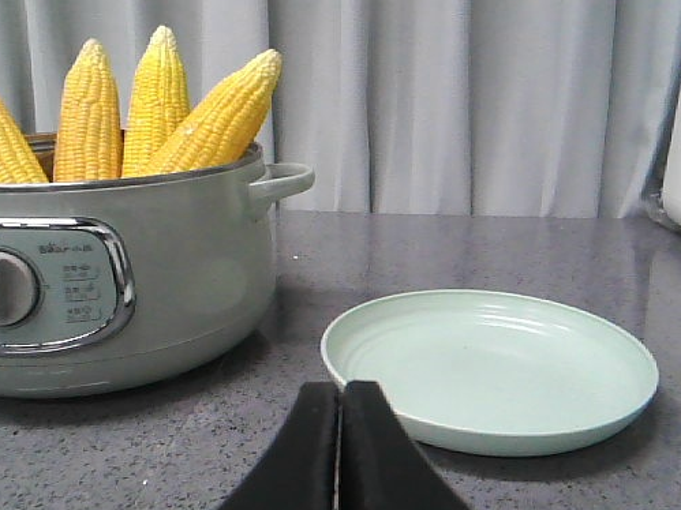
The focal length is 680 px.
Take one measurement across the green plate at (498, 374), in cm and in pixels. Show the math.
Real size ≈ 18.5 cm
Opposite edges: (321, 349), (653, 396)
Apparent size = sqrt((653 - 321)^2 + (396 - 349)^2) = 335 px
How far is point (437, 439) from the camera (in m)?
0.340
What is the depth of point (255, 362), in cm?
46.0
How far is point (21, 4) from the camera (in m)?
0.865
